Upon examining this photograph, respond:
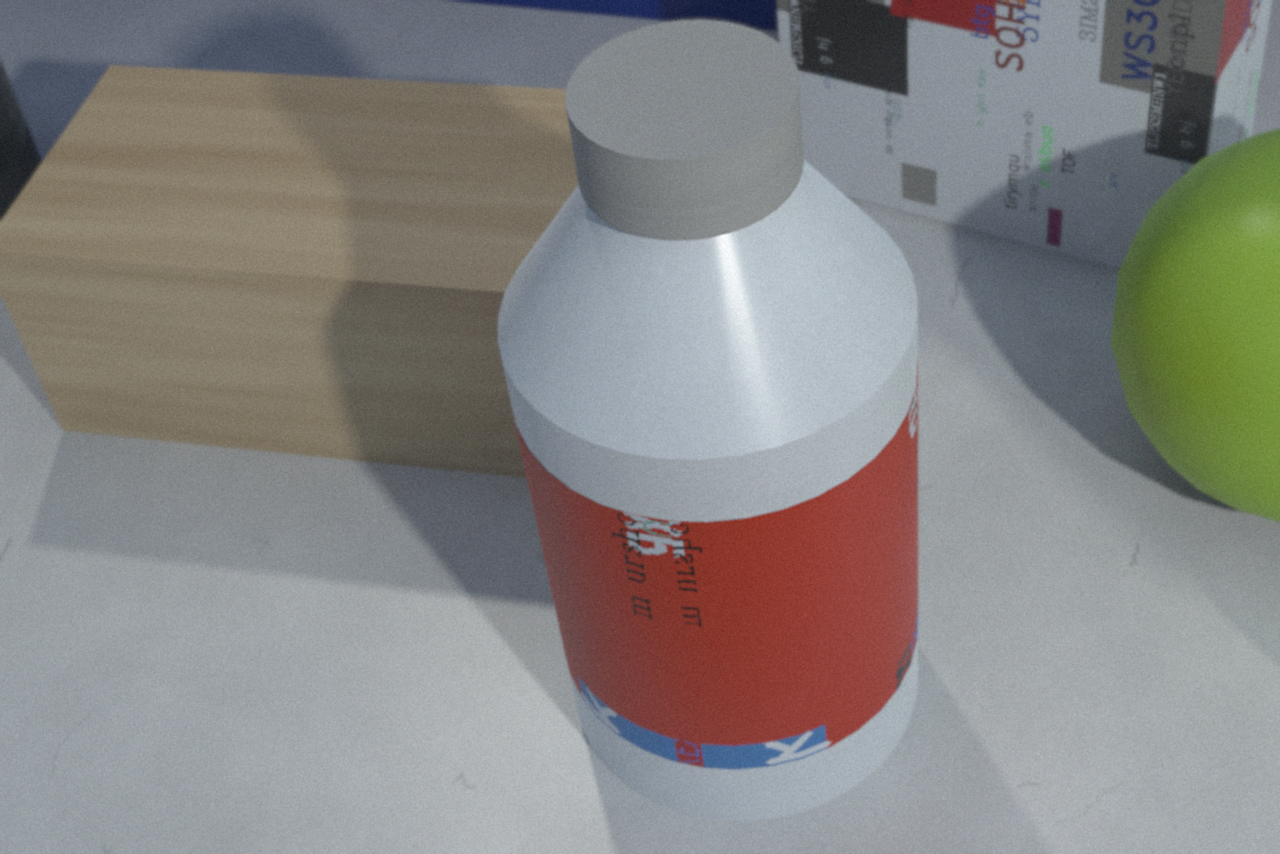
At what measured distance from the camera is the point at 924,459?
363 mm

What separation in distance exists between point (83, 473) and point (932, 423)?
16.9 cm

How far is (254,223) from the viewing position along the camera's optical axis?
35.6 cm

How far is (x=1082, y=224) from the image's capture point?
0.391m

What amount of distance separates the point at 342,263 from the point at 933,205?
133 millimetres

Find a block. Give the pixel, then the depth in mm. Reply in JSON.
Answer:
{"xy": [286, 261], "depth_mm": 348}

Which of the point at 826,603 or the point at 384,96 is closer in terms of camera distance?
the point at 826,603

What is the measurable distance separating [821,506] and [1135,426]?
123mm

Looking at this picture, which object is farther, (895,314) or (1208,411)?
(1208,411)

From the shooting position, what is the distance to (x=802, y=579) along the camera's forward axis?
0.889ft

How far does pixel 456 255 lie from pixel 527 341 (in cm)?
8.5

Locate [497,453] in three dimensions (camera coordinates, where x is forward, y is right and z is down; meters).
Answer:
(0.367, -0.027, 0.005)

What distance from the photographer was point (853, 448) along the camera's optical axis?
0.259 metres

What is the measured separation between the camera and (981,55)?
1.230ft

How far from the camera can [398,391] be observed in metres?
0.361

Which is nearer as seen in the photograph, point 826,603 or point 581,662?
point 826,603

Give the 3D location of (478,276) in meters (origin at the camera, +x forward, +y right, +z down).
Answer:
(0.339, -0.029, -0.027)

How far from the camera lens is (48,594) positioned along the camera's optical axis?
362 millimetres
